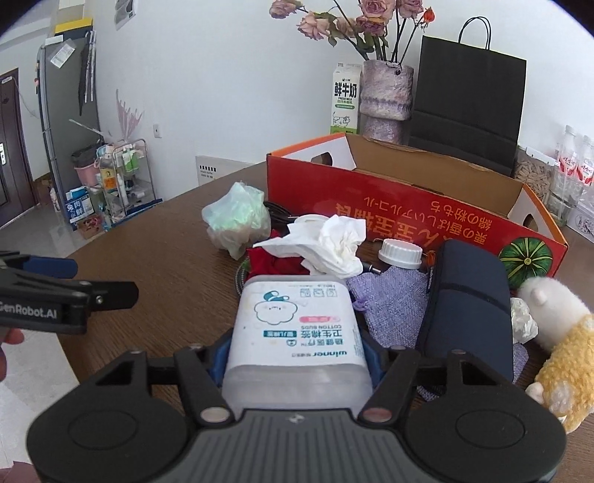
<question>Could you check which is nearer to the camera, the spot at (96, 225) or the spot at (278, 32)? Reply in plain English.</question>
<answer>The spot at (278, 32) is nearer.</answer>
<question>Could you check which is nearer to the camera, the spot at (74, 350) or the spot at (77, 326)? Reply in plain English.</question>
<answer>The spot at (77, 326) is nearer.</answer>
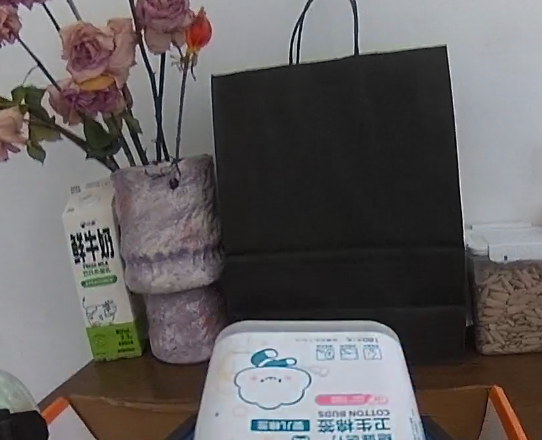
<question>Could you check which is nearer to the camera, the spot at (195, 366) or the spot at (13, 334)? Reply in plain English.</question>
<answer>The spot at (195, 366) is nearer.</answer>
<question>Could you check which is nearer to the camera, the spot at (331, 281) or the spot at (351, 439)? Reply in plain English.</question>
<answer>The spot at (351, 439) is nearer.</answer>
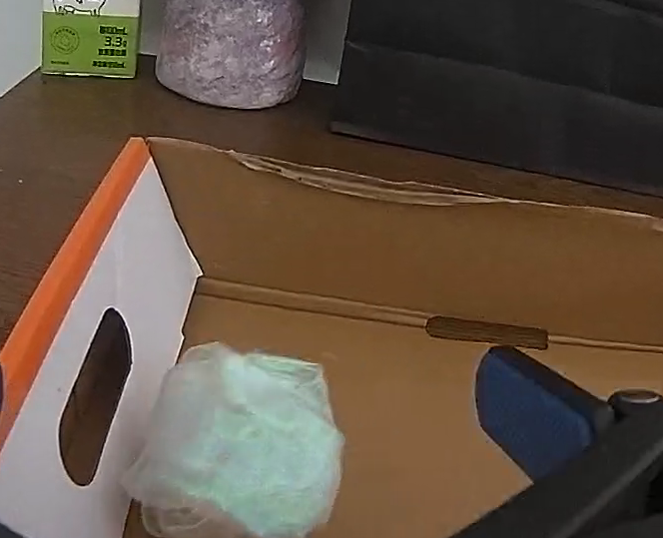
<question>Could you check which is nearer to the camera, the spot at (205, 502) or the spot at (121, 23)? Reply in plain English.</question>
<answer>The spot at (205, 502) is nearer.</answer>
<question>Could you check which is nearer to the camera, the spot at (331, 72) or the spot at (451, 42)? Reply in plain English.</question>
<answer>The spot at (451, 42) is nearer.</answer>
